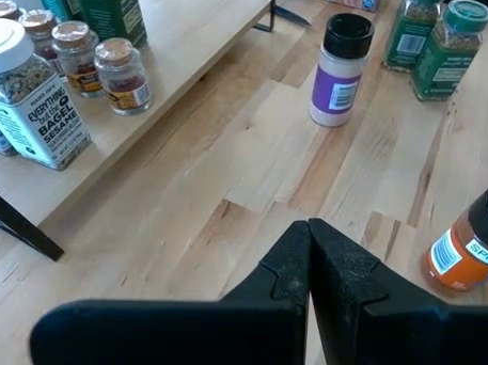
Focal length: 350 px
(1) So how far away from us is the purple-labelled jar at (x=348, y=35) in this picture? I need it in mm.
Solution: approx. 311 millimetres
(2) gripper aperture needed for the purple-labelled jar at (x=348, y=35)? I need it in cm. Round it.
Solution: approx. 4 centimetres
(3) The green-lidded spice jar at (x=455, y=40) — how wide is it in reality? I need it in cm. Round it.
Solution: approx. 5 centimetres
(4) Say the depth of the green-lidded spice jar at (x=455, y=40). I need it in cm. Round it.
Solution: approx. 37 centimetres
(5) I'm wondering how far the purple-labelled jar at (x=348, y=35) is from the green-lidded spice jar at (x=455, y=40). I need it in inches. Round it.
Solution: approx. 5 inches
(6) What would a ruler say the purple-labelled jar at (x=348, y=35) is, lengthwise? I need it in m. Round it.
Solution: approx. 0.12 metres
